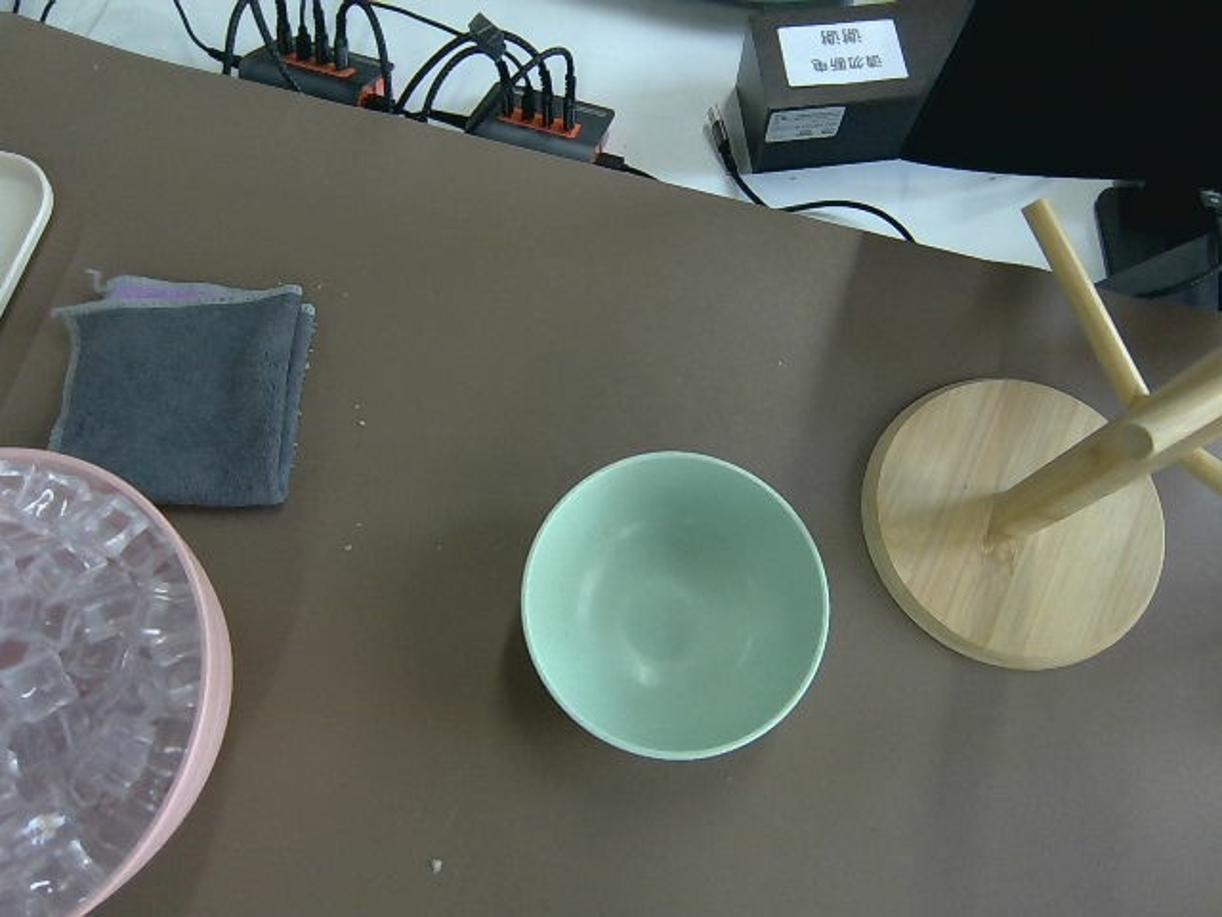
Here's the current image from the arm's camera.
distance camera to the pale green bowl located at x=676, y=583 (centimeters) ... 43.2
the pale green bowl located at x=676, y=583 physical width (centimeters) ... 13.3
